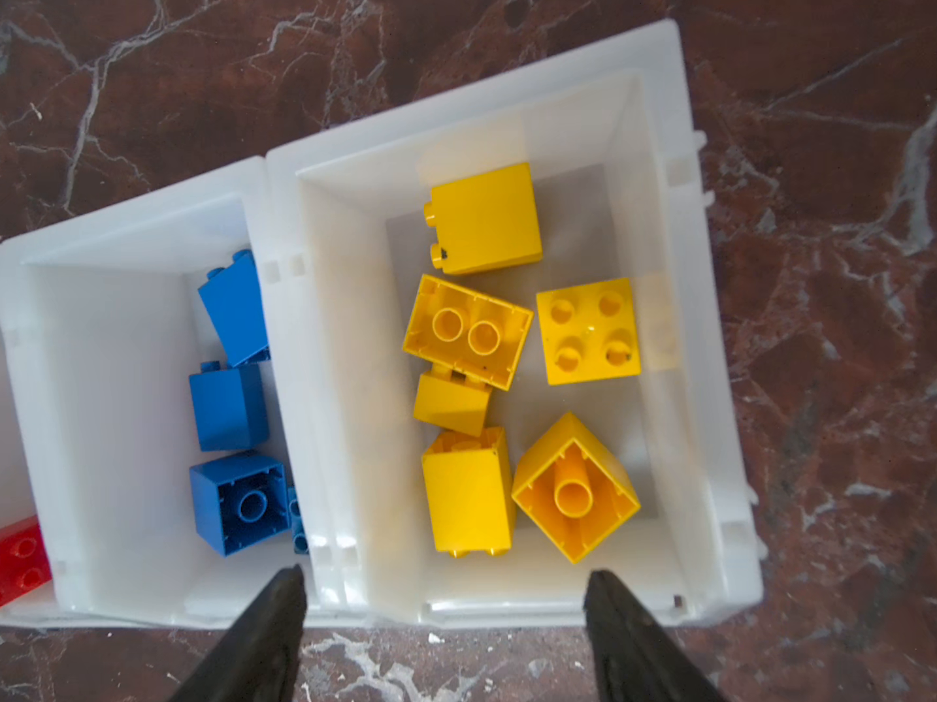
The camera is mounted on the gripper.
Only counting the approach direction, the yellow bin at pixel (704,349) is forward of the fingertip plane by 3.8 cm.
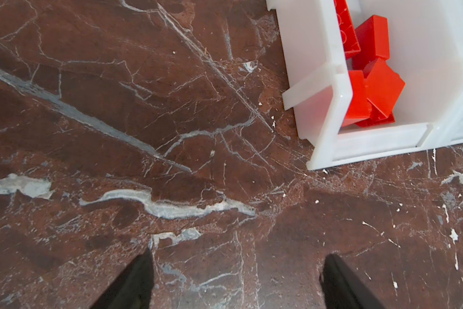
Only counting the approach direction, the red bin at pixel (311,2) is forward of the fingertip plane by 13.6 cm.
